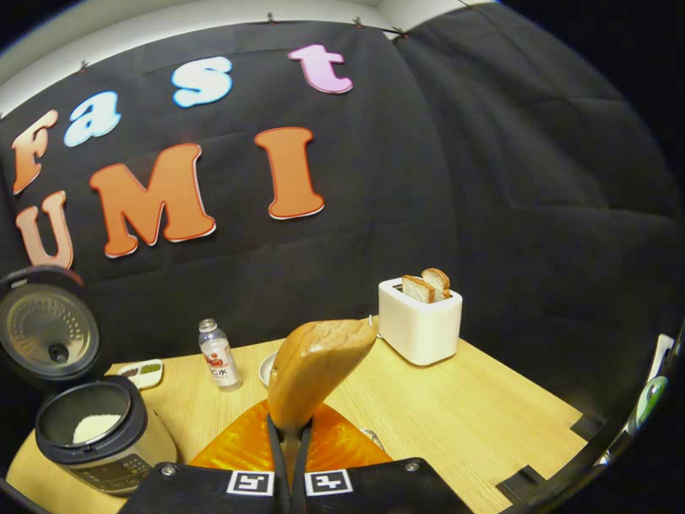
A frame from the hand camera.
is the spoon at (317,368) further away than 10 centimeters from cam No.
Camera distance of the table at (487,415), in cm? 33 centimeters.
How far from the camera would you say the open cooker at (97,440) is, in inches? 6 inches.
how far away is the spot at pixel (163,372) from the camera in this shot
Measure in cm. 57 centimeters.
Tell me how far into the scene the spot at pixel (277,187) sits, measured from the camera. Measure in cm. 71 centimeters.
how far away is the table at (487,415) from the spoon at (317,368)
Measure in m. 0.44 meters.
